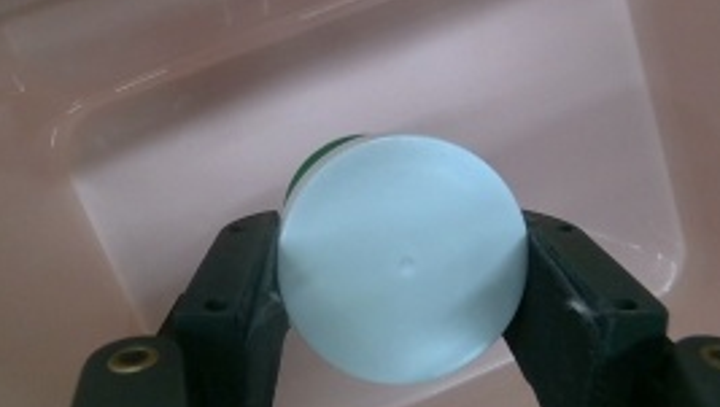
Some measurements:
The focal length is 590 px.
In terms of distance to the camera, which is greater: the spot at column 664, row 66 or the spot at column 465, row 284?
The spot at column 664, row 66.

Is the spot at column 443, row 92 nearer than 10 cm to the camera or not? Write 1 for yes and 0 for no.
0

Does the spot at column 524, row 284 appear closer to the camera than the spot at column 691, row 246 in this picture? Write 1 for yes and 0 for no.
1

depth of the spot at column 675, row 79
21.1 cm.

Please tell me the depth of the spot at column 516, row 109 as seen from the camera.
21.4 cm.

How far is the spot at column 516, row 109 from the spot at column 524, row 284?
13.2 cm.

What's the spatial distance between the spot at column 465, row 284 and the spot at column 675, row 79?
16.1 cm.

